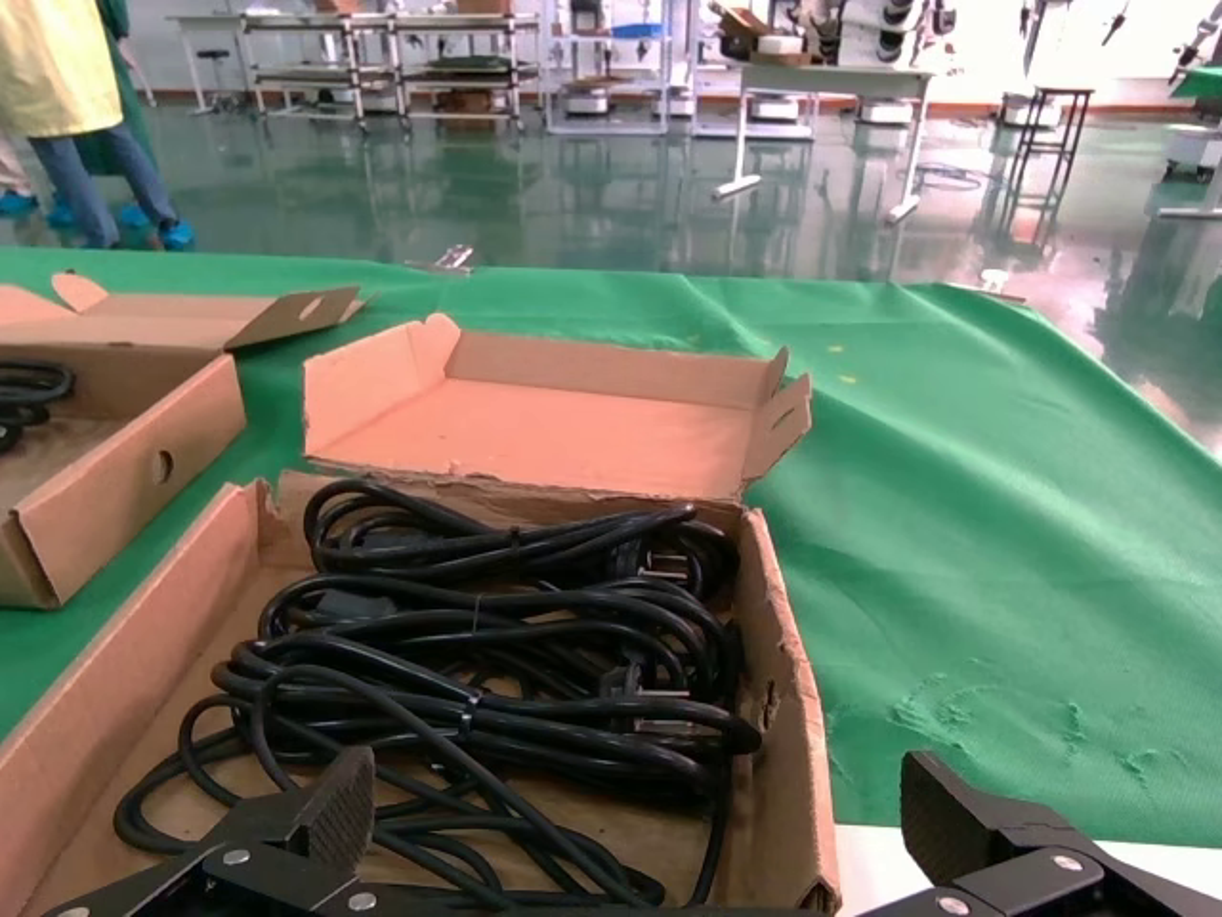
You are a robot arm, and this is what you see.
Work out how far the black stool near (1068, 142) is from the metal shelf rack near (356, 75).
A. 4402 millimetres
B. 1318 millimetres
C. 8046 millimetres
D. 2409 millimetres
A
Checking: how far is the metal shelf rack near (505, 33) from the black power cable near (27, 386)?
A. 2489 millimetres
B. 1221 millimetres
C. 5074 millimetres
C
